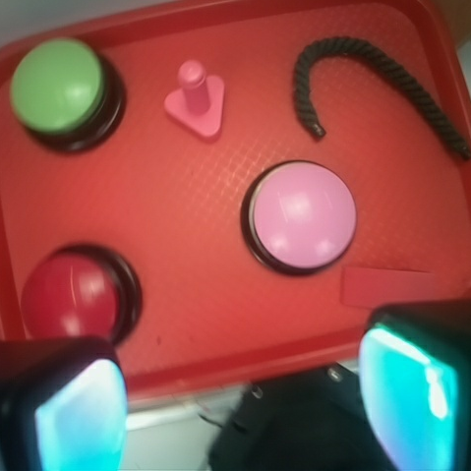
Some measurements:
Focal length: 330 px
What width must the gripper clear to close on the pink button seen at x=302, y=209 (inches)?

About 3.0 in.

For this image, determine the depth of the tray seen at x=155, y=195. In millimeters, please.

Around 258 mm.

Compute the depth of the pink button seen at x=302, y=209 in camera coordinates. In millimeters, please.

I'd estimate 228 mm.

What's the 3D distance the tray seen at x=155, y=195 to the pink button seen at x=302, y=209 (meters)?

I get 0.116 m.

